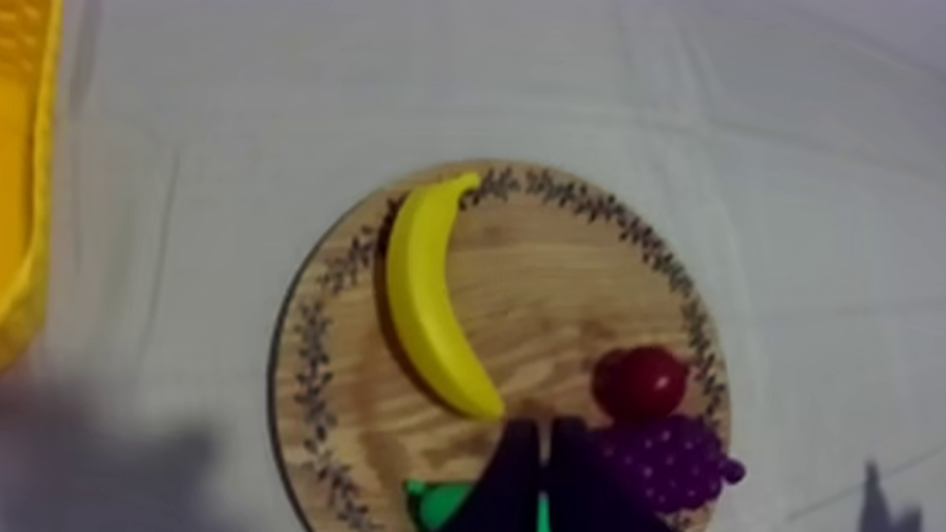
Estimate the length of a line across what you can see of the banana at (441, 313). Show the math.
Real size ≈ 13.1 cm
Edge pixels: (428, 186), (451, 403)
Apparent size = sqrt((451 - 428)^2 + (403 - 186)^2) = 218 px
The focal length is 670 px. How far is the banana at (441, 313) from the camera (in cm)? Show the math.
Distance = focal length * real size / apparent size = 670 * 13.1 / 218 = 40.3 cm
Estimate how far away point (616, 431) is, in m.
0.430
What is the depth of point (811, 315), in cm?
58.3
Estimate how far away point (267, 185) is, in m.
0.388
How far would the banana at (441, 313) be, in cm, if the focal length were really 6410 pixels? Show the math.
Distance = focal length * real size / apparent size = 6410 * 13.1 / 218 = 385.2 cm
